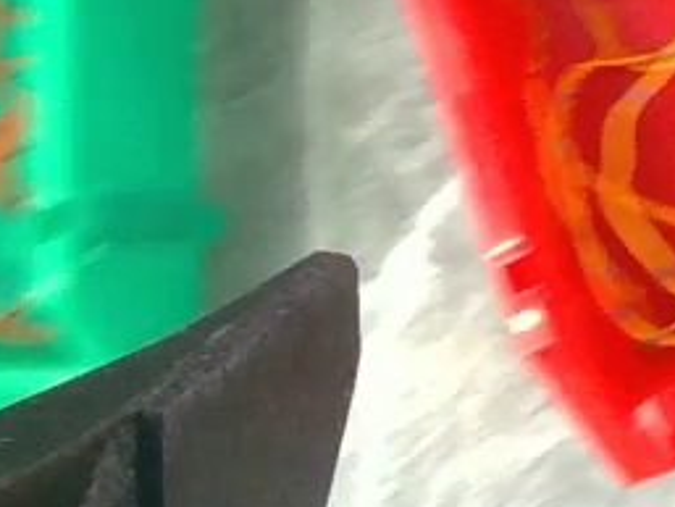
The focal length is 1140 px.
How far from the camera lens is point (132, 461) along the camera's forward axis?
95mm

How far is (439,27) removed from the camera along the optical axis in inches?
9.57

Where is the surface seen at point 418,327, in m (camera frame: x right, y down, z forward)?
(0.024, 0.020, 0.328)

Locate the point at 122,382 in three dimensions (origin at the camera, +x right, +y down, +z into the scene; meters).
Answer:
(-0.017, 0.011, 0.107)

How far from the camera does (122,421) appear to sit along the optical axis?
9.8 centimetres

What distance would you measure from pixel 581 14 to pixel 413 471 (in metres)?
0.135

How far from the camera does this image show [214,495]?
0.109m

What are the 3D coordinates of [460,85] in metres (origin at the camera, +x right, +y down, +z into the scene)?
(0.026, -0.035, 0.241)

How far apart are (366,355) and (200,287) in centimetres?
5.1

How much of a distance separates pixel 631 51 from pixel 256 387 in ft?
0.695

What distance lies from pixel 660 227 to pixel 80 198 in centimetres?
14.1

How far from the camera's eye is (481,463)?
12.69 inches

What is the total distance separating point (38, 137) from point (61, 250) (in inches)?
1.01

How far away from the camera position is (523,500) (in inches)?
12.52

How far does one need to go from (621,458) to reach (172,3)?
0.563 ft

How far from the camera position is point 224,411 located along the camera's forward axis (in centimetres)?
11.1

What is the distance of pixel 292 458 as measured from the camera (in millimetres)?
131

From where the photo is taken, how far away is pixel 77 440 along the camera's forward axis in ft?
0.310
